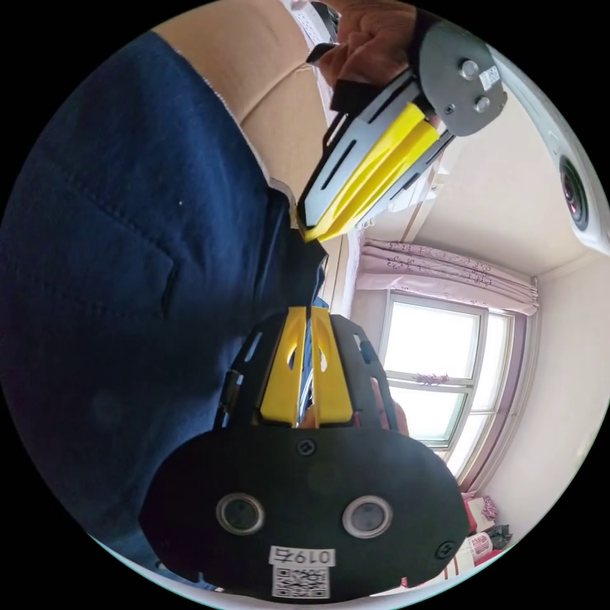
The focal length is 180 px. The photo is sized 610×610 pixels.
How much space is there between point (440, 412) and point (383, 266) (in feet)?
12.971

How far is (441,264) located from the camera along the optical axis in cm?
295.1

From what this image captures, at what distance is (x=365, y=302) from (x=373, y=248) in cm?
113.5

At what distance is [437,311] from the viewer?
354.1cm

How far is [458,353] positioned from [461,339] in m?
0.346

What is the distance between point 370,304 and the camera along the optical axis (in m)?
3.666

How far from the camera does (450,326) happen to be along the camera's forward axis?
11.235ft

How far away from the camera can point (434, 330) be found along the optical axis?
3.551 m

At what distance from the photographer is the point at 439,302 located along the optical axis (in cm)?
347.7

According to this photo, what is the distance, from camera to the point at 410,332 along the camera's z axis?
12.158 feet

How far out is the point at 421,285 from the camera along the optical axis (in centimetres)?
313.1

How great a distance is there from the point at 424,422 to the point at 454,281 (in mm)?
3541

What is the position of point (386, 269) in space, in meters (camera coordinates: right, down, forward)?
(1.626, -0.856, 3.409)

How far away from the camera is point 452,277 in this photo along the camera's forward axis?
9.437 feet

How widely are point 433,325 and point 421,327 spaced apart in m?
0.298

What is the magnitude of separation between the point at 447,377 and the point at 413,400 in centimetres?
101.5

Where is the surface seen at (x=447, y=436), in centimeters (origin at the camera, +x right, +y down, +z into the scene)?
(375.4, 335.2, 317.8)

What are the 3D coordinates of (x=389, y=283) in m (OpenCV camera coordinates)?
(1.629, -0.565, 3.326)
